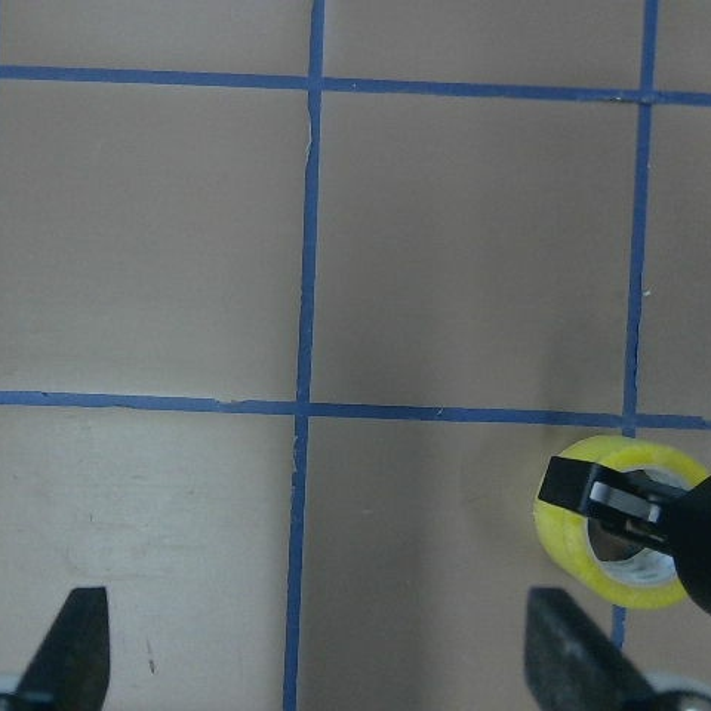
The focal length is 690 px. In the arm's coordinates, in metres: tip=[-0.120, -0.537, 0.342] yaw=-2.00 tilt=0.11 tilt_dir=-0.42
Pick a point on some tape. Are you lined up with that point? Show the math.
Tape: at (637, 581)
Spot straight below the gripper: (277, 436)
Error right in the image ≈ 0.236 m
Error up in the image ≈ -0.093 m
Image right, in the arm's axes = (cos(yaw), sin(yaw)) = (cos(-2.00), sin(-2.00)) = (-0.416, -0.909)
Image up, in the arm's axes = (-sin(yaw), cos(yaw)) = (0.909, -0.416)
Move = error right × image right + error up × image up = 0.236 × (-0.416, -0.909) + (-0.093) × (0.909, -0.416) = (-0.183, -0.176) m
Target = tip + move = (-0.120, -0.537) + (-0.183, -0.176) = (-0.303, -0.713) m
Distance to move = √((-0.183)² + (-0.176)²) = 0.254 m
Lined up (within 0.02 m)? 0.254 ≥ 0.02, so no
